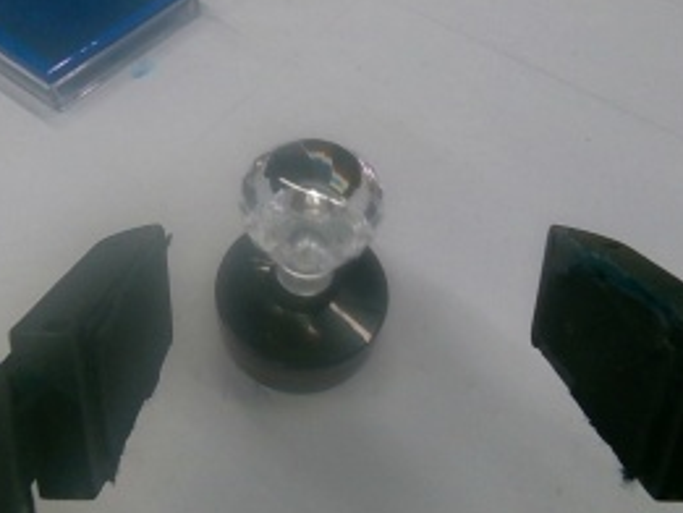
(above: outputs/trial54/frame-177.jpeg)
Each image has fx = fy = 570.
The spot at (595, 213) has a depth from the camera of 23.2 centimeters.
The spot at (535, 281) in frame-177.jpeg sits 21.1 centimeters from the camera.
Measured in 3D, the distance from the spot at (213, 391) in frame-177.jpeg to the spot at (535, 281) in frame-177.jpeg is 12.1 centimeters.
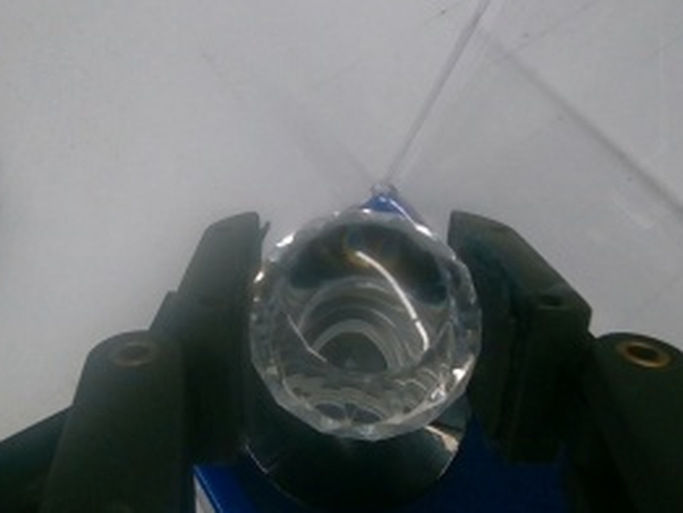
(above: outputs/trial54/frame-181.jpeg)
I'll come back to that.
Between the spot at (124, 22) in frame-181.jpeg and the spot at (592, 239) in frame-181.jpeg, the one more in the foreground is the spot at (592, 239) in frame-181.jpeg.
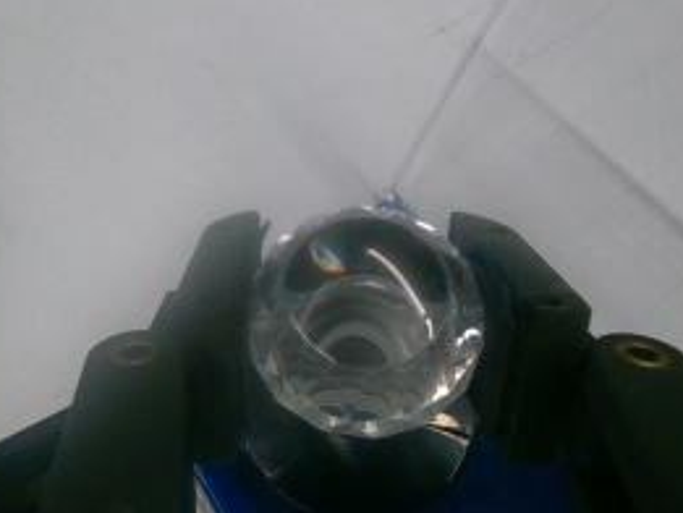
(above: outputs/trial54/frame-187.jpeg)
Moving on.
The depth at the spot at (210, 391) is 7.7 centimeters.
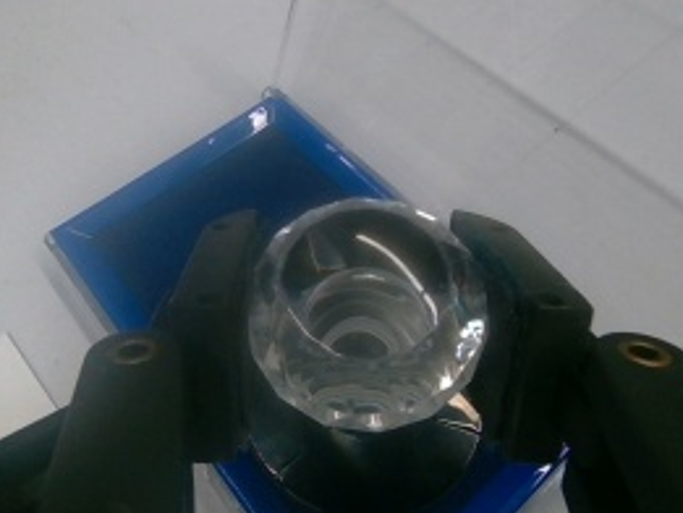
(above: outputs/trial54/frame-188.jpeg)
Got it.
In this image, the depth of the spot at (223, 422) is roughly 7.9 centimeters.
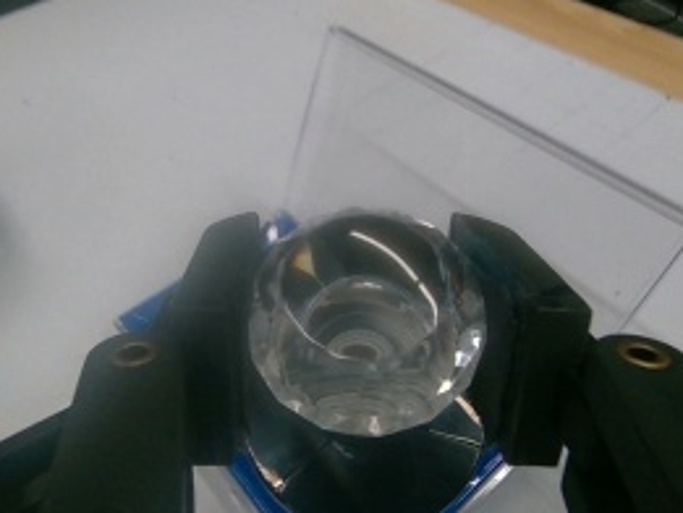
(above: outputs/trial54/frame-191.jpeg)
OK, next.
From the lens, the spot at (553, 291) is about 8.1 centimeters away.
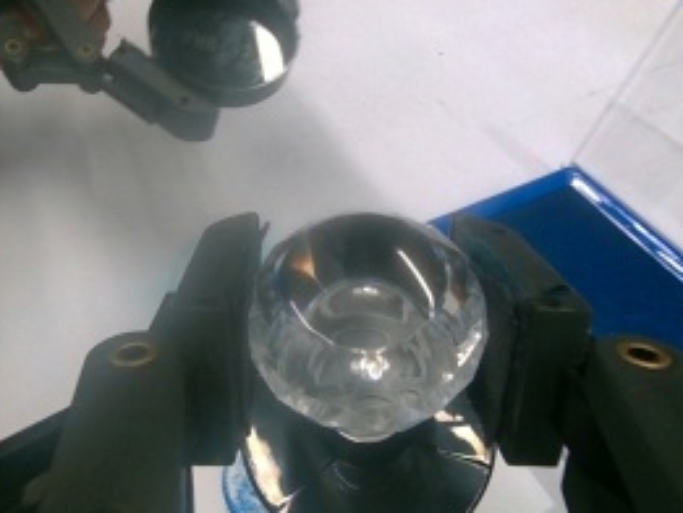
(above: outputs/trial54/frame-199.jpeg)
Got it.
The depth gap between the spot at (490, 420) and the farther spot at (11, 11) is 9.4 centimeters.
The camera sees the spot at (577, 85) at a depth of 34.5 centimeters.
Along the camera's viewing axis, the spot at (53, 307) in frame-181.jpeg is 16.2 centimeters out.
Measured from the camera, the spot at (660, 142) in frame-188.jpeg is 19.7 centimeters away.
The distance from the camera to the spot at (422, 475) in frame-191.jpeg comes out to 9.1 centimeters.
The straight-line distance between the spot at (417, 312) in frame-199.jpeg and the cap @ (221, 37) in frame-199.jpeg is 15.5 centimeters.
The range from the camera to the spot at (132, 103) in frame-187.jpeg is 19.4 centimeters.
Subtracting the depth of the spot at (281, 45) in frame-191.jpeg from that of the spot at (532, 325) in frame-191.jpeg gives -29.6 centimeters.
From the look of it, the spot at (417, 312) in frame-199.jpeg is 7.9 centimeters from the camera.
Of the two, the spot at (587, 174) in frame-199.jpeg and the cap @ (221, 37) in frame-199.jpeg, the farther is the spot at (587, 174) in frame-199.jpeg.
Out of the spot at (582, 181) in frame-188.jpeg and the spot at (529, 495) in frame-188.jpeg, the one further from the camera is the spot at (582, 181) in frame-188.jpeg.
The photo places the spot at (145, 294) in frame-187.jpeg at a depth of 16.2 centimeters.
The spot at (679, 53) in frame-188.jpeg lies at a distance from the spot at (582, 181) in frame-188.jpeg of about 7.8 centimeters.
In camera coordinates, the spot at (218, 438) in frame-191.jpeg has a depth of 8.0 centimeters.
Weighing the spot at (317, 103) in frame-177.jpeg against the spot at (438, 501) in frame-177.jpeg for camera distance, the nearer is the spot at (438, 501) in frame-177.jpeg.
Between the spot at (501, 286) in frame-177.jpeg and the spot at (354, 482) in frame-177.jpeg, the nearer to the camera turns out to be the spot at (354, 482) in frame-177.jpeg.
